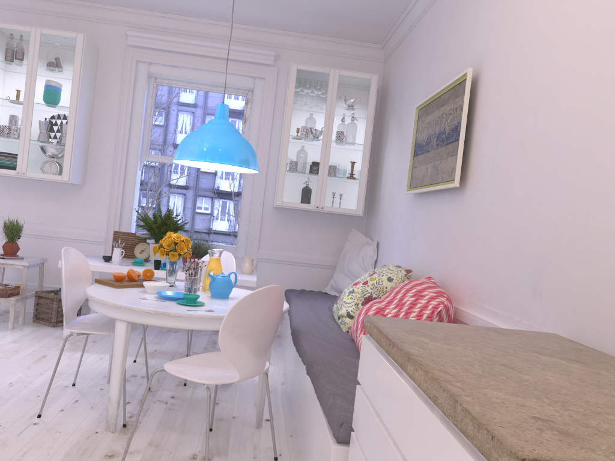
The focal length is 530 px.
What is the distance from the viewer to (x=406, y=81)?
4335 mm

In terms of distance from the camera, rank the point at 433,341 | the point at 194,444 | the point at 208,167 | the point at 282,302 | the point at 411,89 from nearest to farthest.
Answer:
the point at 433,341 < the point at 282,302 < the point at 194,444 < the point at 208,167 < the point at 411,89

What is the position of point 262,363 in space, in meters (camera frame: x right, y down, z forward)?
(-0.19, 0.57, 2.29)

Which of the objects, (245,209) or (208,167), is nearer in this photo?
(208,167)

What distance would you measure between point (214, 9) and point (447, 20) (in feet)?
7.43

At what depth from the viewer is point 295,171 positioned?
190 inches

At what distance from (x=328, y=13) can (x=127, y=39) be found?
6.40ft

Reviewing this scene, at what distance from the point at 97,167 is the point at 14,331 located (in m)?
1.66

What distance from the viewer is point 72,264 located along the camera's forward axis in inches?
117

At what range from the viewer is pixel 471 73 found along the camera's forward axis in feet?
9.17

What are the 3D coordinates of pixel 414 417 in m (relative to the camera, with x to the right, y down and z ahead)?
(0.23, 0.40, 1.14)

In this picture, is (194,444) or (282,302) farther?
(194,444)

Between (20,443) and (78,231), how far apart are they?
9.75 feet

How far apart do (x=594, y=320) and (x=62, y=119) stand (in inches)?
174

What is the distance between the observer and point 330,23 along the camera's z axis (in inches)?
190

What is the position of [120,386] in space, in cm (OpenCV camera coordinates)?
(-91, 75, 258)

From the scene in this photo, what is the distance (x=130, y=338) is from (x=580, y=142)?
3742 mm

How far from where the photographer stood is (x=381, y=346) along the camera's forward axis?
1.48 m

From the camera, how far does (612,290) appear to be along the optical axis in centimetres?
160

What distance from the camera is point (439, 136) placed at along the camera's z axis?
3.16 meters

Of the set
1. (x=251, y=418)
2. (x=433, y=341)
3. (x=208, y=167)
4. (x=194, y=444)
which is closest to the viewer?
(x=433, y=341)

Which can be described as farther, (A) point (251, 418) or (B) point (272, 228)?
(B) point (272, 228)

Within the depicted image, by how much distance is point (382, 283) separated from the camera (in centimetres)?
326
